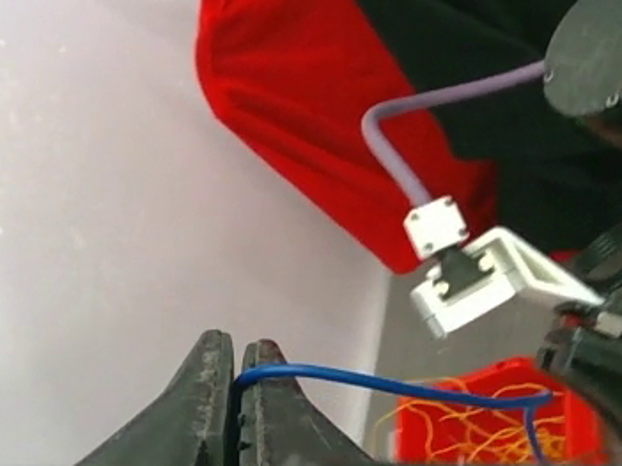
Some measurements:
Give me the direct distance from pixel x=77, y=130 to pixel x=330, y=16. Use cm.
29.7

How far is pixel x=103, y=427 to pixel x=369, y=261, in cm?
41.8

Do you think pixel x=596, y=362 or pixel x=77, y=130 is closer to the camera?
pixel x=596, y=362

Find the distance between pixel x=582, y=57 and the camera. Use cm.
28.1

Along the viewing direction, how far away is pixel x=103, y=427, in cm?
72.8

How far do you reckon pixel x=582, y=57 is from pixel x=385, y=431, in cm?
63.7

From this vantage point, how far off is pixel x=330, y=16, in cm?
67.6

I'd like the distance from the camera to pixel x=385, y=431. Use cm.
85.1

